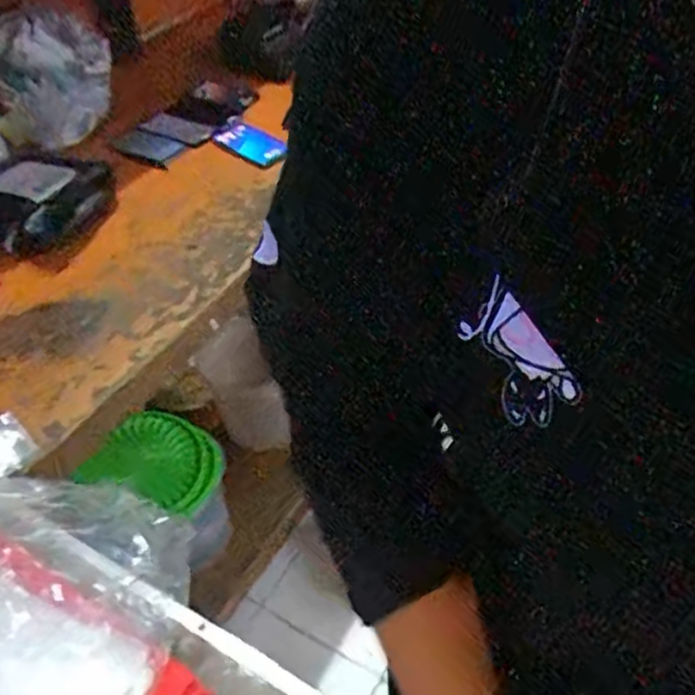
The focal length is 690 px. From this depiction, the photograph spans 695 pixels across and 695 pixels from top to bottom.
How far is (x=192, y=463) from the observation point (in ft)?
4.102

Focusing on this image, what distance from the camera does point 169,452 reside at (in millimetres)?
1199

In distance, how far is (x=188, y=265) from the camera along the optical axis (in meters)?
1.053

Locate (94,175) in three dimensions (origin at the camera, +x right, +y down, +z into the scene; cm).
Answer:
(-46.0, -31.3, 125.0)

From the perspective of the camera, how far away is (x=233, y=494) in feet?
4.463

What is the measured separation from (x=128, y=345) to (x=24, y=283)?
0.247 metres

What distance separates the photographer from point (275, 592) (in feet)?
4.693

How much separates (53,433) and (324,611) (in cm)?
86.4

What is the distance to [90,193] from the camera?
4.081 feet

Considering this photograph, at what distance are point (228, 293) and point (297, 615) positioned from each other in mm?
773

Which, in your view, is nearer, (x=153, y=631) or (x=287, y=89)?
(x=153, y=631)

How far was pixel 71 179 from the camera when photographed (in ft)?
3.935

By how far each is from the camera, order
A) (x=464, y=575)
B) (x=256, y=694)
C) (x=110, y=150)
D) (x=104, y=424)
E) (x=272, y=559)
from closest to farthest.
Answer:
(x=464, y=575) → (x=256, y=694) → (x=104, y=424) → (x=110, y=150) → (x=272, y=559)

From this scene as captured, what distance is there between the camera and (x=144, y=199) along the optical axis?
1.215m

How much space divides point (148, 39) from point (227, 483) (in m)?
0.933

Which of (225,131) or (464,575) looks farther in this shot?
(225,131)

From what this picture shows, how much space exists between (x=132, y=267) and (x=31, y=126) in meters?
0.573

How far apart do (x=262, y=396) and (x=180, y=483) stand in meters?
0.243

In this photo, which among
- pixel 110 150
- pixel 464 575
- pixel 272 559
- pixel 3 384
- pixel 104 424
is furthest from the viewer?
pixel 272 559

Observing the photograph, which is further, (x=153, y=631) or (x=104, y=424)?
(x=104, y=424)

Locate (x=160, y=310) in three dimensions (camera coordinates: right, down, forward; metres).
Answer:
(-0.276, -0.054, 1.018)

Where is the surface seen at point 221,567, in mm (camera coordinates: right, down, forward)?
(-242, 421, 1320)

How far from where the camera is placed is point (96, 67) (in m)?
1.333
